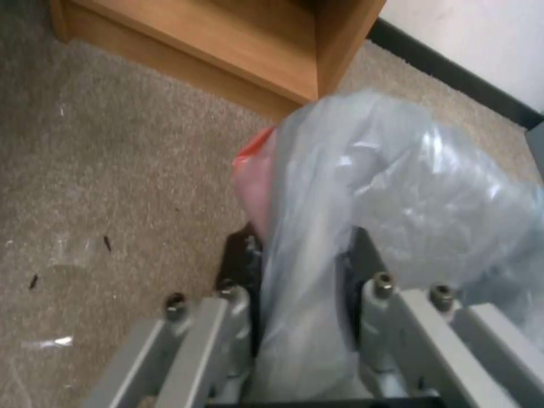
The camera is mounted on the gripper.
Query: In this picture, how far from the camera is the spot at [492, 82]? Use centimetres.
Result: 74.0
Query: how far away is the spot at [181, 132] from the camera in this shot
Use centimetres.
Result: 40.8
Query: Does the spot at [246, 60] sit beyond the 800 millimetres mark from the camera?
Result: nope
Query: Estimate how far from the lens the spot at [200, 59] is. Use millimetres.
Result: 408
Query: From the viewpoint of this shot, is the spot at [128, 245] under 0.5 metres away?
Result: yep
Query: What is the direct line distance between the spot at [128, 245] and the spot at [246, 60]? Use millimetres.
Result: 257
